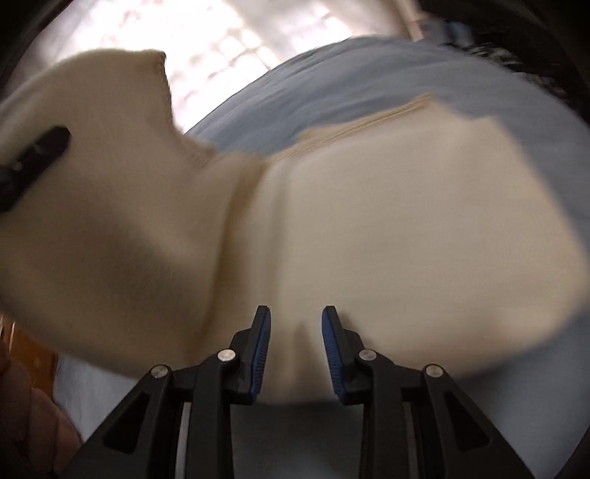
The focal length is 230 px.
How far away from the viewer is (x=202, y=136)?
686 mm

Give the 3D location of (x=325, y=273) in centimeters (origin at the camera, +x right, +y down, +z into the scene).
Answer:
(2.2, 1.5, 16.8)

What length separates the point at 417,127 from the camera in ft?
0.680

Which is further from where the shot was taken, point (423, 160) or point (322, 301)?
point (423, 160)

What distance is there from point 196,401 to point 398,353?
0.364 ft

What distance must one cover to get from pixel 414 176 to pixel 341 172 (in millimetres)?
75

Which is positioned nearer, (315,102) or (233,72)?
(315,102)

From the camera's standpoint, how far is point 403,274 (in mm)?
141

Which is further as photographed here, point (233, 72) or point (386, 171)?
point (233, 72)

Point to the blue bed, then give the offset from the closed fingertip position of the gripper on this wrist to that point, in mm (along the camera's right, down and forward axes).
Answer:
(368,81), offset (148, -390, 217)

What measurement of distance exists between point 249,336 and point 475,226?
6.49 inches

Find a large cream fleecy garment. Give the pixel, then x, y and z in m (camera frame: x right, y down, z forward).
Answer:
(387,239), at (0.069, -0.011, 0.160)

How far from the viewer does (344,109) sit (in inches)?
12.63

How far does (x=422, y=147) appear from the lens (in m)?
0.186

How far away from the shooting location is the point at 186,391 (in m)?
0.061

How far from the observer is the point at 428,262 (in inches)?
5.35

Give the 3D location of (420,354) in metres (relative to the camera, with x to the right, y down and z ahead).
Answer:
(0.073, 0.059, 0.108)

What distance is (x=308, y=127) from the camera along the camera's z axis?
342 mm

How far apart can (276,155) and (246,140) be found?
7.40 inches
